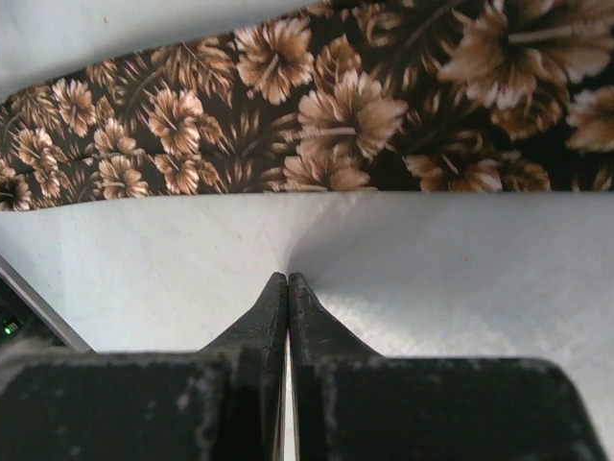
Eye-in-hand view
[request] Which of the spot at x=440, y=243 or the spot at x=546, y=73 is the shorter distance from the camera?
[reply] spot at x=546, y=73
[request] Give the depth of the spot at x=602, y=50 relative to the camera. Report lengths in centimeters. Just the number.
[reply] 7.2
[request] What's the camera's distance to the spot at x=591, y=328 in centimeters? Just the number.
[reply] 10.6
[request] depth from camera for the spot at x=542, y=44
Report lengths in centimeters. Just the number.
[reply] 7.5
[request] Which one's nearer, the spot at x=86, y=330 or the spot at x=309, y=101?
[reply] spot at x=309, y=101
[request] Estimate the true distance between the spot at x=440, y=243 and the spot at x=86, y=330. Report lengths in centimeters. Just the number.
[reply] 24.5
